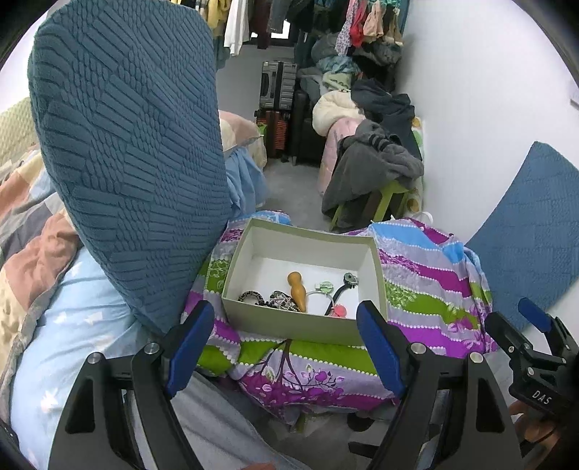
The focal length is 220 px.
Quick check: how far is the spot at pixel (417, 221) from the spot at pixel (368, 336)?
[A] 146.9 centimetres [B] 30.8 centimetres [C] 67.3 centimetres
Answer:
[C]
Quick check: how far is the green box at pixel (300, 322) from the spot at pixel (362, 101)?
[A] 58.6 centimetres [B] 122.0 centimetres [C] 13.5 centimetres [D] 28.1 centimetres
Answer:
[B]
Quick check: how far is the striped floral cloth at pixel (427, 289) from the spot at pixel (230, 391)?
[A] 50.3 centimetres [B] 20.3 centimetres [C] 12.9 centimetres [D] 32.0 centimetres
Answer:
[A]
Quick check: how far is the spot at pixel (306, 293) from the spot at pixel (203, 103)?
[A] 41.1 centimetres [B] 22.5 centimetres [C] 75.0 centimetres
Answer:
[A]
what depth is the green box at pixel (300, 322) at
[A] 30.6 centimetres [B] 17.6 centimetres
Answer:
[A]
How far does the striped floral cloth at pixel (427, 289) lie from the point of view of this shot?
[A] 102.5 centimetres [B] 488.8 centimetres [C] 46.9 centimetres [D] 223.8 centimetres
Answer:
[C]
